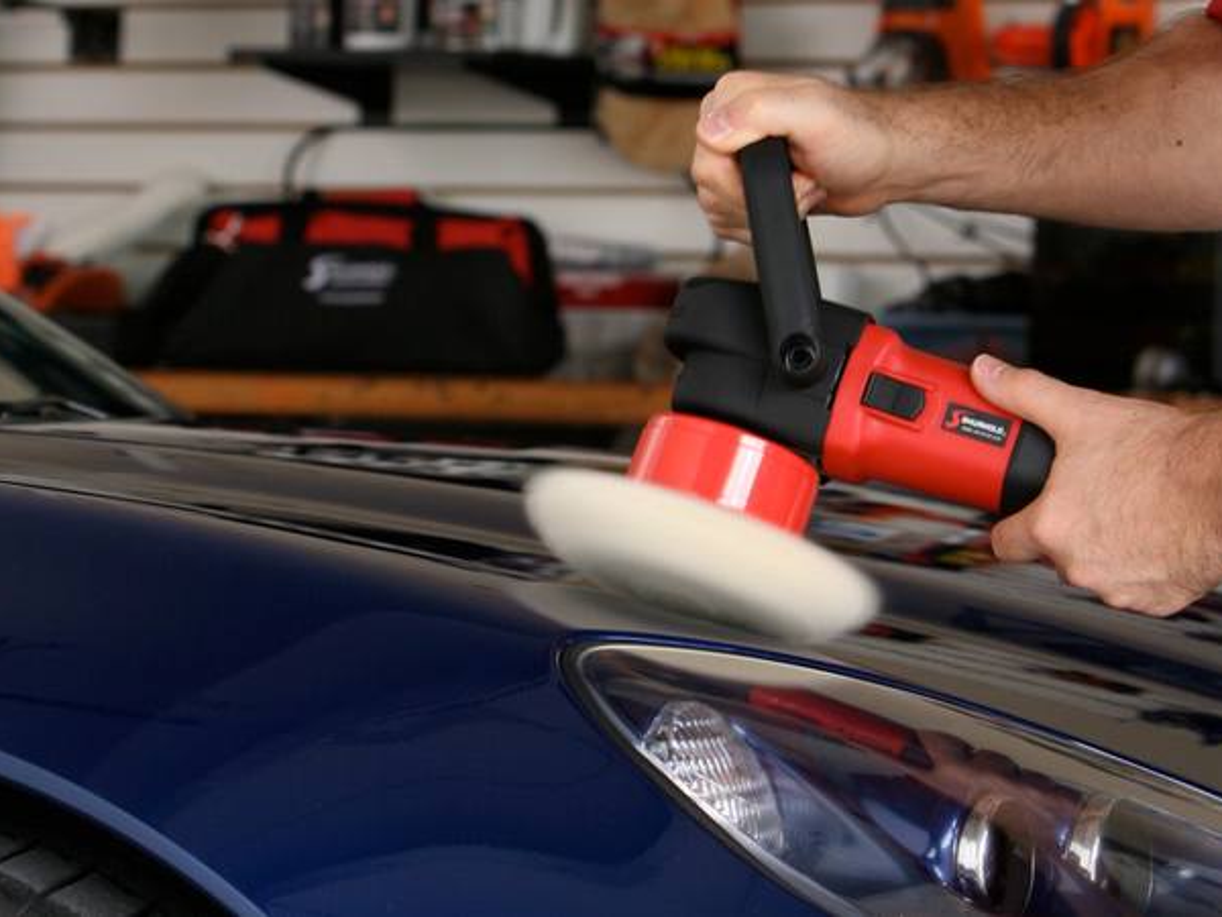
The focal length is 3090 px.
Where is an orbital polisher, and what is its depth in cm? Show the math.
Position in the image: (781, 441)
Opposite edges: (593, 575), (919, 351)
Span in the image = sqrt((919 - 593)**2 + (575 - 351)**2) = 396 px
Physical span ~ 21.2 cm
Distance from the camera = focal length * physical span / span in the image = 3090 * 21.2 / 396 = 165.4 cm
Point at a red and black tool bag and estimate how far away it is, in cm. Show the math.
Position in the image: (353, 290)
Opposite edges: (145, 298), (552, 290)
Span in the image = sqrt((552 - 145)**2 + (298 - 290)**2) = 407 px
Physical span ~ 40.6 cm
Distance from the camera = focal length * physical span / span in the image = 3090 * 40.6 / 407 = 308.2 cm
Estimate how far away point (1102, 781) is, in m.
1.59
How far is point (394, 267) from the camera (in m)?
3.05
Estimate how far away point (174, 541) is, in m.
1.64
